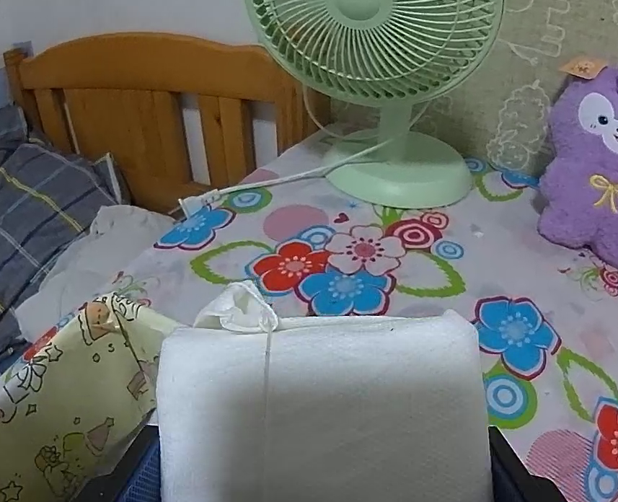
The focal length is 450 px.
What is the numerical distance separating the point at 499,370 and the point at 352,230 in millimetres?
190

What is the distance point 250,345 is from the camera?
107mm

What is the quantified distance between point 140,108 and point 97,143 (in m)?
0.215

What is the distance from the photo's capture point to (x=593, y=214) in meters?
0.367

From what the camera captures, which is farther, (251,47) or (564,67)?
(251,47)

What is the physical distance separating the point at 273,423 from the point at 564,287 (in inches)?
13.83

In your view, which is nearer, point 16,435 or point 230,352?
point 230,352

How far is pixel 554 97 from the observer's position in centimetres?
45.4

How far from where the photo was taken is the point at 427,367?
9.9cm

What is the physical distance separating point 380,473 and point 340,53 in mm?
331

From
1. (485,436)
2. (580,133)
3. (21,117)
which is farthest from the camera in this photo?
(21,117)

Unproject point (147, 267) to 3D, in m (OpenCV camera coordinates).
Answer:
(-0.143, 0.012, 0.377)

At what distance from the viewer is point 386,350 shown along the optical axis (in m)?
0.102

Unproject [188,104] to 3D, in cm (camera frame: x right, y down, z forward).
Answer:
(-21.4, -26.8, 75.1)

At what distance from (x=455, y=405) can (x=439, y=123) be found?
527 millimetres

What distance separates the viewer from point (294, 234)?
41.2cm

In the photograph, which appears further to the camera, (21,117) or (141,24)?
(21,117)

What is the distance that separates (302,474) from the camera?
8.8 cm

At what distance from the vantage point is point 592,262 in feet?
1.258

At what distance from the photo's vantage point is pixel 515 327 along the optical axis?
1.034 feet

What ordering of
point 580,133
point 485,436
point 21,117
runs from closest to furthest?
point 485,436 < point 580,133 < point 21,117

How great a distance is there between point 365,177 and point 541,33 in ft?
0.915

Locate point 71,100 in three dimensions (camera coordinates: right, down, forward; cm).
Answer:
(-55.5, -37.2, 90.2)
